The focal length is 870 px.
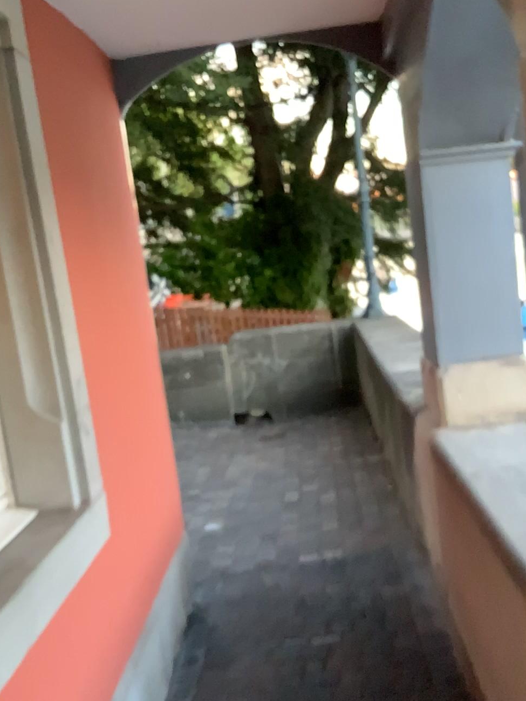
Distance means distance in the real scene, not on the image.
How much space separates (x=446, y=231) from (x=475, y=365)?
477 mm

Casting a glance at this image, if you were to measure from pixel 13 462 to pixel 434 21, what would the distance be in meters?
1.64

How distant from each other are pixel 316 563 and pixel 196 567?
57 cm

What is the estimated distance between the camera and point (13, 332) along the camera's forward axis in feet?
7.37

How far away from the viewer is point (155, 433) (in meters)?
3.37

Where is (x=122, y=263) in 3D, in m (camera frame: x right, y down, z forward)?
(-0.45, -0.28, 2.83)

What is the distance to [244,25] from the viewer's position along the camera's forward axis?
9.85ft

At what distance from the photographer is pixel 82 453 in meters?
2.42

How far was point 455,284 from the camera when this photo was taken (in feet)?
9.91

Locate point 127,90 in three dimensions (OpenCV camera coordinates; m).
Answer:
(-0.50, -0.95, 3.24)

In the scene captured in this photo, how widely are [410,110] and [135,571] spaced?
1.75m

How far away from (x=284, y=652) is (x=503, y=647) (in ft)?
4.09

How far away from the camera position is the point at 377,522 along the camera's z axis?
14.4 ft

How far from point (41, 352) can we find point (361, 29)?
70.1 inches

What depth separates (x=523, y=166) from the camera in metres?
1.44

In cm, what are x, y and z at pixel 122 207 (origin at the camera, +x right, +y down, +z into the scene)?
(-47, -48, 294)

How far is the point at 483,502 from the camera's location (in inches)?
87.0

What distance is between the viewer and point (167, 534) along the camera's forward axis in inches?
135
